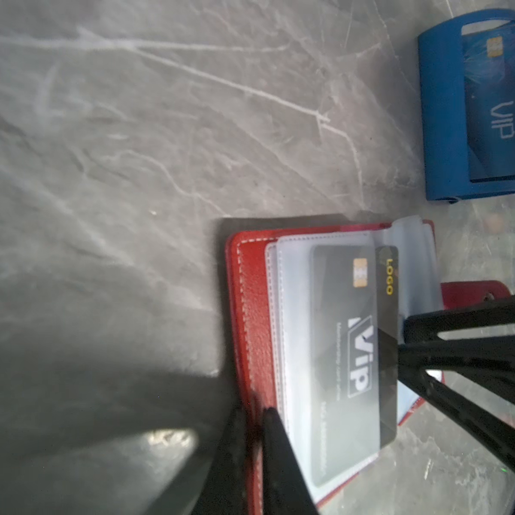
- Give the 3D coordinates of the dark blue VIP card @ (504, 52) relative to the camera origin, in centimeters, with the axis convention x right, y forward, z up.
= (15.7, 18.0, 12.2)
